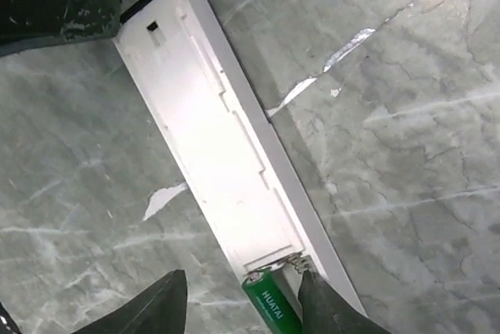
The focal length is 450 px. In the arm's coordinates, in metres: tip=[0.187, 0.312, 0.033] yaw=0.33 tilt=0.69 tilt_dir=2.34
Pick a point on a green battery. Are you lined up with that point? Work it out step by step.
Green battery: pixel (264, 292)
Where the gripper would land if lowered vertically: (242, 283)
Gap right in the image ≈ 0.009 m
Gap up in the image ≈ 0.000 m
Image right, in the arm's axes = (cos(yaw), sin(yaw)) = (cos(0.33), sin(0.33)) = (0.946, 0.324)
Image up, in the arm's axes = (-sin(yaw), cos(yaw)) = (-0.324, 0.946)
Move = gap right · image right + gap up · image up = 0.009 · (0.946, 0.324) + 0.000 · (-0.324, 0.946) = (0.009, 0.003) m
Goal = tip + move = (0.187, 0.312) + (0.009, 0.003) = (0.196, 0.315) m
Length of the move = √(0.009² + 0.003²) = 0.009 m
Lined up (within 0.02 m)? 0.009 < 0.02, so yes
